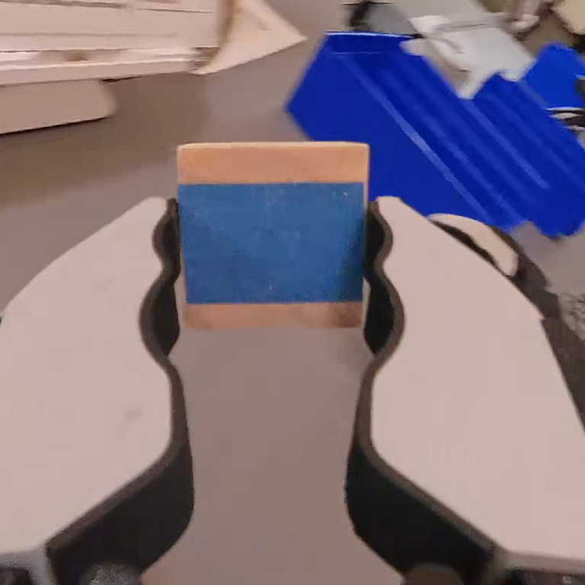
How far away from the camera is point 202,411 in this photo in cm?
41.7

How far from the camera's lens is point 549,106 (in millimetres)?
1617

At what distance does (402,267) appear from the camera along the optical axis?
103 mm

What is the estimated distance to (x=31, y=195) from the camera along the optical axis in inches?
17.01

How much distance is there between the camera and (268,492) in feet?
1.351

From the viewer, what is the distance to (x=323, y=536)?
417 mm

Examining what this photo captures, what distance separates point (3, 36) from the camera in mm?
338

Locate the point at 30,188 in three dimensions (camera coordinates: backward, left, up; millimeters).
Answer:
(-436, 191, 77)

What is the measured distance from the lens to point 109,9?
391 mm

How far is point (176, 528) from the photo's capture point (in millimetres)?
78
